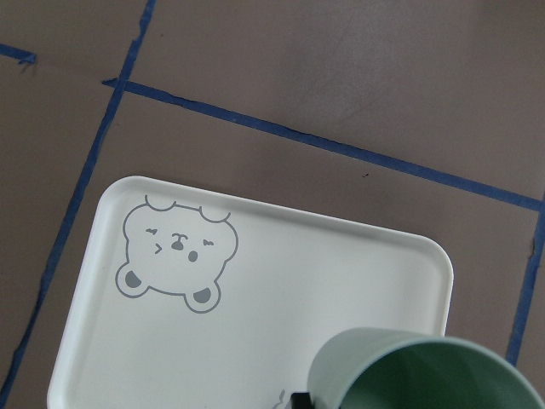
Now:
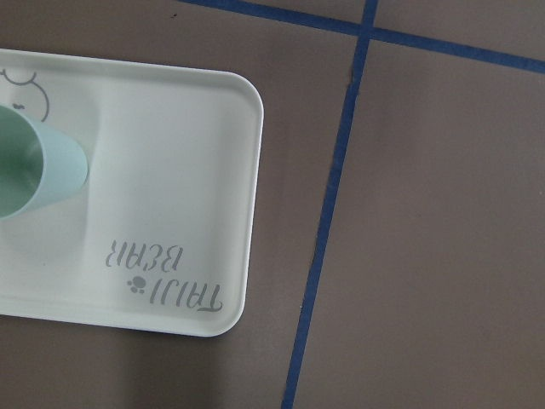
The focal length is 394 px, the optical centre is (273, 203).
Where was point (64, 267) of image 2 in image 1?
out of view
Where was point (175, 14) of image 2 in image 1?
[368, 174]
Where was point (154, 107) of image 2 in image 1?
[339, 258]
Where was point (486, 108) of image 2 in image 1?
out of view
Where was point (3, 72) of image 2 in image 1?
[199, 209]
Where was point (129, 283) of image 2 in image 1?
out of view
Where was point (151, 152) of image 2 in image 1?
[330, 302]
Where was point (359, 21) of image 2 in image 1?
[540, 198]
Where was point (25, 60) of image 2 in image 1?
[222, 201]
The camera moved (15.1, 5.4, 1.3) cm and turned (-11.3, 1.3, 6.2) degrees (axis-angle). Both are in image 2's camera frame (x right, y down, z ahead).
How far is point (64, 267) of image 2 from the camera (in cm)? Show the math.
Match in image 1: out of view, so can't triangulate
Depth ≈ 34.2 cm
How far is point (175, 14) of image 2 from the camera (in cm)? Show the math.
Match in image 1: (368, 174)
Lens distortion: small
Without the rotation = (368, 174) rotated by (11.3, -1.3, -6.2) degrees = (354, 84)
Disparity in x = 354 - 175 = 179 px
Pixels from centre = 354 - 273 = 81 px
Depth = (focal length · move right - pixels from centre · move ahead) / disparity = (394 · 15.1 - 81 · 1.3) / 179 = (5949.4 - 105.3) / 179 = 5844.1 / 179 = 32.6 cm
